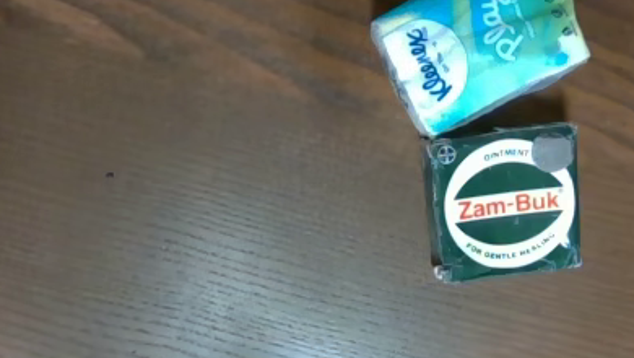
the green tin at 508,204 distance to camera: 8.5 inches
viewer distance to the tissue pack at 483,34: 7.9 inches
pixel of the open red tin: no open red tin in view
